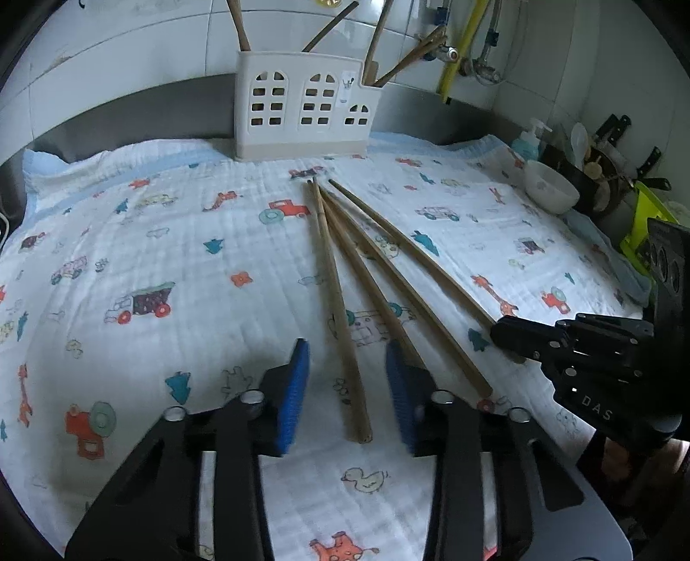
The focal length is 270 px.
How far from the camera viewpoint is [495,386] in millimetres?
138

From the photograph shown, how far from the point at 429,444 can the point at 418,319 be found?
0.353ft

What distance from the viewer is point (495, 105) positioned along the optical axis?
0.499 metres

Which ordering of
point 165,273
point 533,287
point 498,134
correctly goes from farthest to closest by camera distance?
point 498,134
point 533,287
point 165,273

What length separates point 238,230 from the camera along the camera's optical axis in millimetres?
199

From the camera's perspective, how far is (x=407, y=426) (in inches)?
2.97

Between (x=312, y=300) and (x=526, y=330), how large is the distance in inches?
5.45

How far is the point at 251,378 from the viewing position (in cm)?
12.3

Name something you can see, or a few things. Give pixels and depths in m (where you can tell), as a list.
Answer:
- yellow hose [459,47]
- white house-shaped utensil holder [303,108]: 0.267 m
- patterned cloth [151,241]: 0.174 m
- white bowl [552,187]: 0.332 m
- soap pump bottle [528,140]: 0.408 m

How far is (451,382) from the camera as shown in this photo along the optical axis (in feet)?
0.453

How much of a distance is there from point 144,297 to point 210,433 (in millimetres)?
126

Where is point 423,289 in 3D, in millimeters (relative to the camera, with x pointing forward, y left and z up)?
(186, -54, -7)

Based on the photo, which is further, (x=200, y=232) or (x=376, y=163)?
(x=376, y=163)

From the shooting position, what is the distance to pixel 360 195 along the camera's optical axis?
0.860 feet

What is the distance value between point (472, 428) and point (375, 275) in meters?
0.135

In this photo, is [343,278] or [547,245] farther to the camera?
[547,245]

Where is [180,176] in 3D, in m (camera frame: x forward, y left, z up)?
(0.251, 0.197, 0.120)

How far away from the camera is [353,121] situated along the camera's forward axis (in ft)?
1.028
